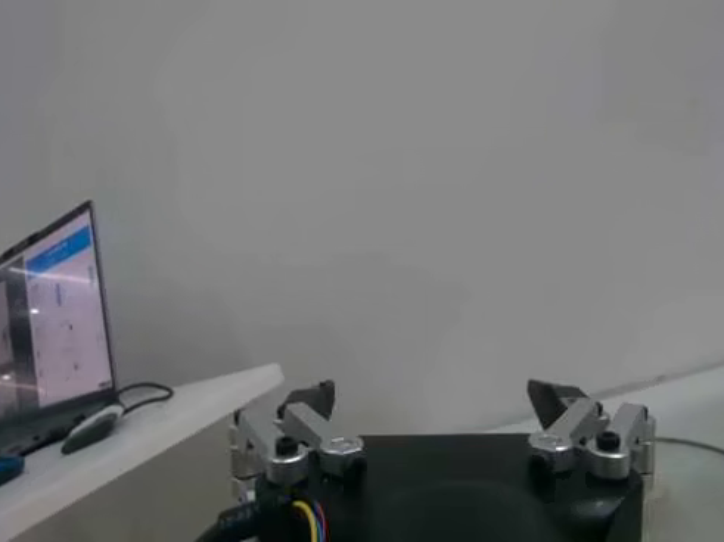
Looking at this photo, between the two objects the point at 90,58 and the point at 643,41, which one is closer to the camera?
the point at 643,41

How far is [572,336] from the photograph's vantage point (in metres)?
0.624

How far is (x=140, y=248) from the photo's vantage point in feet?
2.661

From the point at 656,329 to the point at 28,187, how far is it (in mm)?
1008

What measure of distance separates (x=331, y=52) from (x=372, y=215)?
0.234m

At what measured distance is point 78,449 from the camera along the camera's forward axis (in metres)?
0.421

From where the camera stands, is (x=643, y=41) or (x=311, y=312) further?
(x=311, y=312)

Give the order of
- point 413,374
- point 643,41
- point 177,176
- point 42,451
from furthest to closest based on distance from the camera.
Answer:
point 177,176
point 413,374
point 643,41
point 42,451

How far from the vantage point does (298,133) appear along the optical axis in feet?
2.326

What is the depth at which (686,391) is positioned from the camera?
544 millimetres

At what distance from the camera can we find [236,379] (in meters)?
0.509

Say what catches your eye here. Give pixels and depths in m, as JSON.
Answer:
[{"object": "laptop", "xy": [43, 324], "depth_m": 0.694}]

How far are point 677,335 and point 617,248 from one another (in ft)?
0.448

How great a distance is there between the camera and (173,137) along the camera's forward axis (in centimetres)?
77.5

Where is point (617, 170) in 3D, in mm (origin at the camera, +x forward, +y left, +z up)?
(585, -323, 128)

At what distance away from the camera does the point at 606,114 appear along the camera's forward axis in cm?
58.2

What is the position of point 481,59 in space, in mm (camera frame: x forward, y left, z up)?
(621, -156, 276)

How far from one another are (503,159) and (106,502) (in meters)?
0.887
